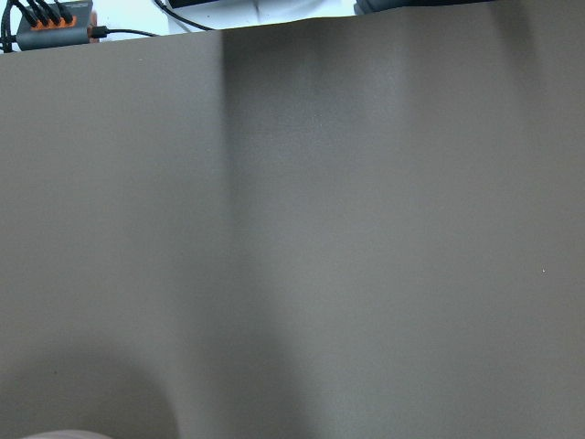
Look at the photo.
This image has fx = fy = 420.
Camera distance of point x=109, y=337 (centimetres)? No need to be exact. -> Around 43 centimetres.
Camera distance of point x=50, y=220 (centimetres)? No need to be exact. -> Around 44 centimetres.
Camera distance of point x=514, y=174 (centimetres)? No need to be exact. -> Around 43 centimetres.
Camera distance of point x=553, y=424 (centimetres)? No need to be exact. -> Around 40 centimetres.
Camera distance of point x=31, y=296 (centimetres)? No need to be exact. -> Around 43 centimetres.
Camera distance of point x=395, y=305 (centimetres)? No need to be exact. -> Around 42 centimetres.
